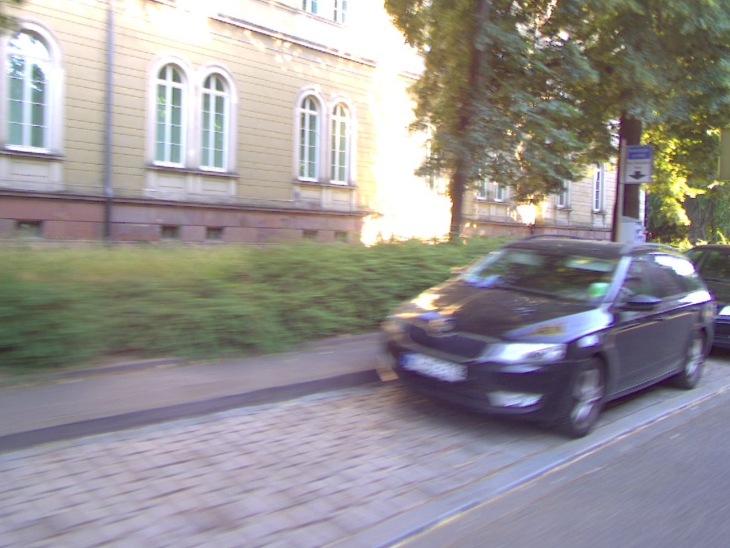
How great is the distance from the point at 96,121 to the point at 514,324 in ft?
53.6

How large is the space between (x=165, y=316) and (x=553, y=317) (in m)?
3.53

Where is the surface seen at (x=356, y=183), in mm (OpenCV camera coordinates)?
(-386, -3580, 26572)

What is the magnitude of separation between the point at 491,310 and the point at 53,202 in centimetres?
1534

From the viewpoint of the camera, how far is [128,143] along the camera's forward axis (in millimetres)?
18748

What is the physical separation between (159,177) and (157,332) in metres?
14.9

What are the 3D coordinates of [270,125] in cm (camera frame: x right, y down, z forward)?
(-343, -518, 2301)

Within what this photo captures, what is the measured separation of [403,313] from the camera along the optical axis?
5.68 metres

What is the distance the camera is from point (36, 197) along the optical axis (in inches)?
654

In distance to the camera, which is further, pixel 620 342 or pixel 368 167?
pixel 368 167

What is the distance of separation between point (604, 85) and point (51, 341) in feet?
41.8

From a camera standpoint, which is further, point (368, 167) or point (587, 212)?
point (587, 212)

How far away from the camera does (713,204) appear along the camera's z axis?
66.4m

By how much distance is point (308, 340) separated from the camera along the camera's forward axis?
688cm

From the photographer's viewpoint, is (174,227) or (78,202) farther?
(174,227)

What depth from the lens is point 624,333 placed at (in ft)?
18.5

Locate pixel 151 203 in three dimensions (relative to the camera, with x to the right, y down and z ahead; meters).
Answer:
(-6.64, -2.09, 19.34)

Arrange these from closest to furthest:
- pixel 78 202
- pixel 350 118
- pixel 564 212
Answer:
pixel 78 202 < pixel 350 118 < pixel 564 212

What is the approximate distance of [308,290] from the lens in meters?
7.18

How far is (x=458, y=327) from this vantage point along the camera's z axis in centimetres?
526

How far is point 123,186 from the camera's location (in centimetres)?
1869

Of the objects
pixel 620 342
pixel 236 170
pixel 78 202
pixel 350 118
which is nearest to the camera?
pixel 620 342

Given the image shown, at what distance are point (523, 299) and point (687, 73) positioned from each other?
897 centimetres
